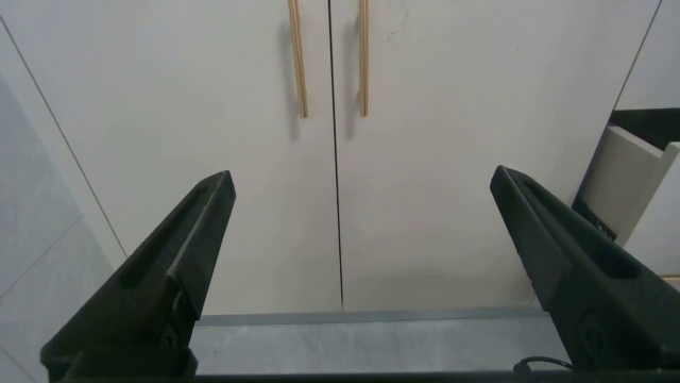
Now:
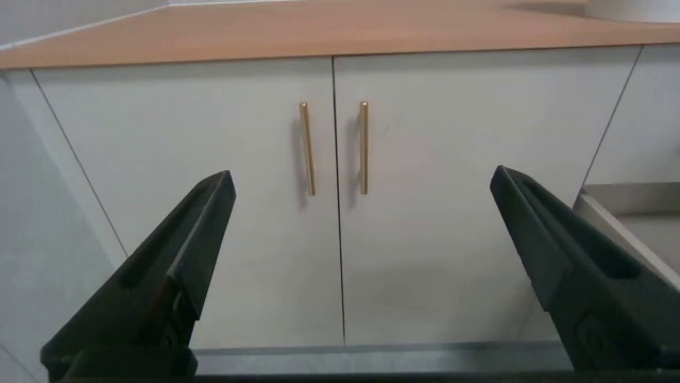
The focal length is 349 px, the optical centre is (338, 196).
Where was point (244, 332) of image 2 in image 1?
[233, 295]
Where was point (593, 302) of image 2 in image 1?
on the gripper
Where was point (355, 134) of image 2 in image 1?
[353, 42]
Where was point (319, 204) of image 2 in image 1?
[312, 134]
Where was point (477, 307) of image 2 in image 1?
[489, 265]
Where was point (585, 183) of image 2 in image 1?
[616, 109]
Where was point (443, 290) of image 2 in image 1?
[452, 244]
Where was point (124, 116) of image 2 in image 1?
[86, 19]
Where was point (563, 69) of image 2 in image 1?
out of view
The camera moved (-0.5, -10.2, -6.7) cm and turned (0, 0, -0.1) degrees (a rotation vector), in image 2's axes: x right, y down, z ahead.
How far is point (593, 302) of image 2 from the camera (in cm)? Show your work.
In image 1: it moves with the camera, so can't triangulate
Depth by eye ≈ 7.8 cm
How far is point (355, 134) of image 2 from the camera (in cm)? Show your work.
In image 1: (353, 42)
Lens distortion: small
With the camera's turn undone = (353, 42) rotated by (0, 0, 0.1) degrees = (353, 42)
Parallax in y = 42 − 134 = -92 px
Pixels from centre = 42 − 196 = -154 px
Depth = (focal length × move down − pixels from centre × move ahead) / parallax = (349 × (-10.2) − (-154) × (-6.7)) / (-92) = (-3559.8 − 1031.8) / (-92) = -4591.6 / (-92) = 49.9 cm
